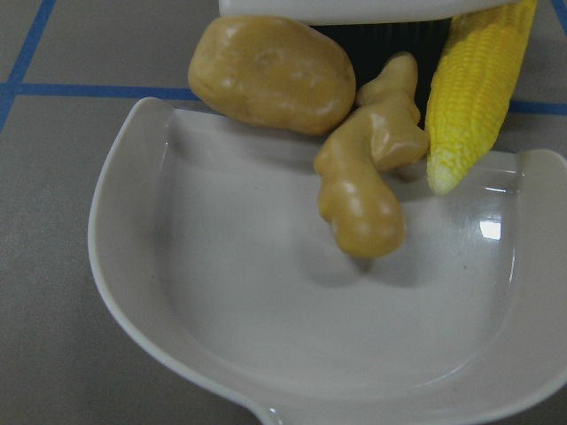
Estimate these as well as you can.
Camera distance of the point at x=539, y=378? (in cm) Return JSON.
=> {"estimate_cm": 15.1}
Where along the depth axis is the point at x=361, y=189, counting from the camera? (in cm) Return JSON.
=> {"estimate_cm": 19.2}
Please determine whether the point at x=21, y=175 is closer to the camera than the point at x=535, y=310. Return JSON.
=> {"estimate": false}
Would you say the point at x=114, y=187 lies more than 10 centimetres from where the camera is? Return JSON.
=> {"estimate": true}
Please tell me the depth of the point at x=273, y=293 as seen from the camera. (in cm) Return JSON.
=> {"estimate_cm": 20.9}
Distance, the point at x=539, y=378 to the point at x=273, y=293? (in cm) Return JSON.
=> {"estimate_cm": 11.7}
